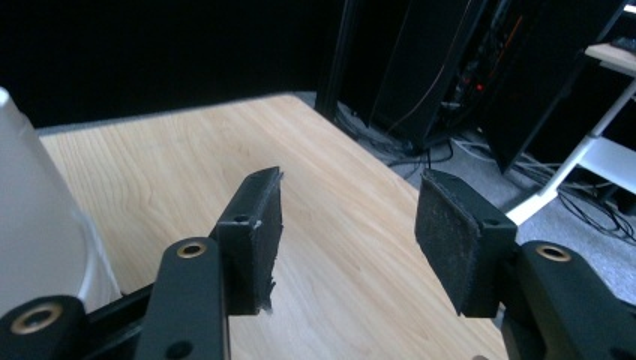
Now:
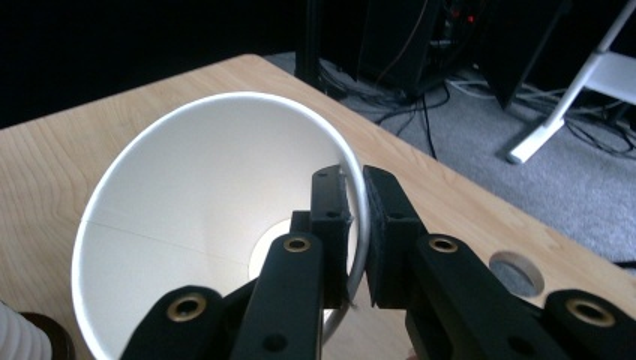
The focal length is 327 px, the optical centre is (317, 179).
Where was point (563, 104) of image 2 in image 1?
[557, 177]
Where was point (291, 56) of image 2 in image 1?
[312, 95]
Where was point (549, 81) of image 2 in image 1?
[546, 155]
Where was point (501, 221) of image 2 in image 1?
hidden
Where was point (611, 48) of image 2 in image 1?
[603, 134]
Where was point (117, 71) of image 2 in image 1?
[155, 86]
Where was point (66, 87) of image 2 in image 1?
[106, 94]
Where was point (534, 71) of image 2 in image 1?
[534, 143]
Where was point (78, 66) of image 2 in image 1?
[122, 77]
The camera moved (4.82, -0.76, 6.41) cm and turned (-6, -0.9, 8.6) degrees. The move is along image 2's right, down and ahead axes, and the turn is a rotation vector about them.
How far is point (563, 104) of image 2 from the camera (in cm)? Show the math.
Same point in image 1: (557, 177)
Lens distortion: small
Without the rotation = (557, 177) rotated by (6, 0.9, -8.6) degrees = (562, 105)
Disparity in x = 562 - 563 = -1 px, too small to triangulate
Estimated depth: about 144.0 cm
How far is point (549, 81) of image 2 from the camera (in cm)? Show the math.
Same point in image 1: (546, 155)
Lens distortion: small
Without the rotation = (546, 155) rotated by (6, 0.9, -8.6) degrees = (549, 84)
Disparity in y = 84 - 81 = 3 px, too small to triangulate
Estimated depth: about 169.0 cm
